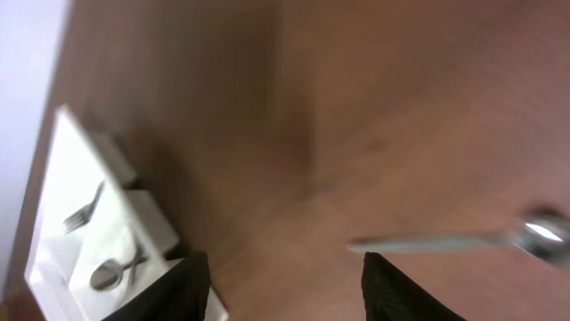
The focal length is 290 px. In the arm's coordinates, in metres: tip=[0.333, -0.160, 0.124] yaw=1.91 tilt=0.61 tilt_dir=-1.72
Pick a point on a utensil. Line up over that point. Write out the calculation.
Utensil: pixel (541, 236)
Spot straight below the gripper: (381, 184)
Gap right in the picture ≈ 0.089 m
Gap up in the picture ≈ -0.018 m
Picture right, in the arm's axes = (cos(yaw), sin(yaw)) = (cos(1.91), sin(1.91)) = (-0.333, 0.943)
Picture up, in the arm's axes = (-sin(yaw), cos(yaw)) = (-0.943, -0.333)
Move = gap right * picture right + gap up * picture up = 0.089 * (-0.333, 0.943) + (-0.018) * (-0.943, -0.333) = (-0.013, 0.090) m
New position = tip + move = (0.333, -0.160) + (-0.013, 0.090) = (0.320, -0.070) m
Length of the move = sqrt((-0.013)^2 + 0.090^2) = 0.091 m
Already lined up (within 0.02 m)? 0.091 >= 0.02, so no
